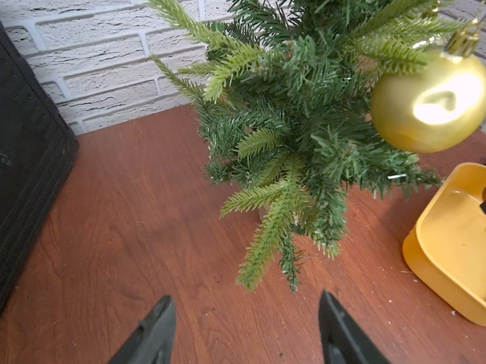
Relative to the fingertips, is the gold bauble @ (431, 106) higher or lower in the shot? higher
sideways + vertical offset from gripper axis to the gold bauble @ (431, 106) right 3.6 inches, up 2.3 inches
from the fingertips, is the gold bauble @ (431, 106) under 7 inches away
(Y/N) Y
